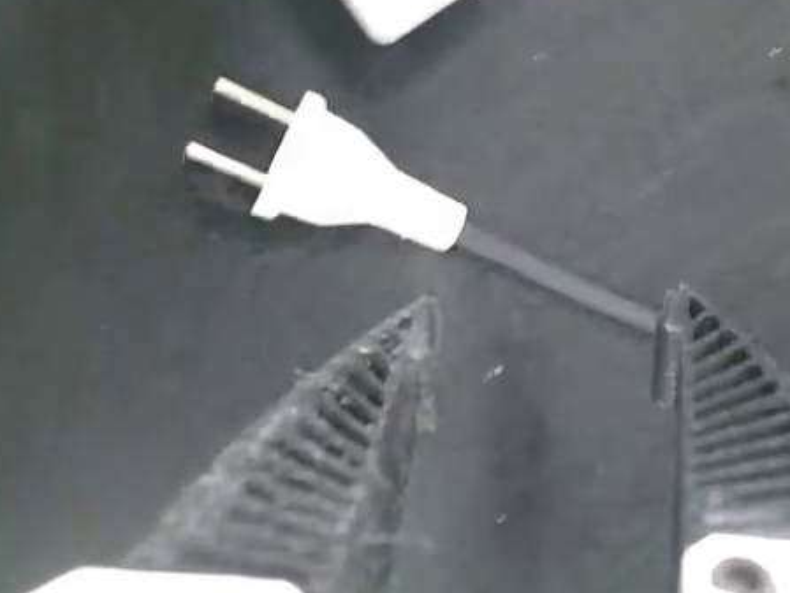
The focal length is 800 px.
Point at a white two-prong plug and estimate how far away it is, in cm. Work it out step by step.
Pixel: (329, 178)
Edges: (318, 225), (338, 116)
Apparent size = √((338 − 318)² + (225 − 116)²) = 111 px
Physical size ≈ 2.2 cm
Distance = focal length × physical size ÷ apparent size = 800 × 2.2 ÷ 111 = 15.9 cm
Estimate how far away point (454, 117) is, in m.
0.162
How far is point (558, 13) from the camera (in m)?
0.166
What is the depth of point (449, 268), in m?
0.164
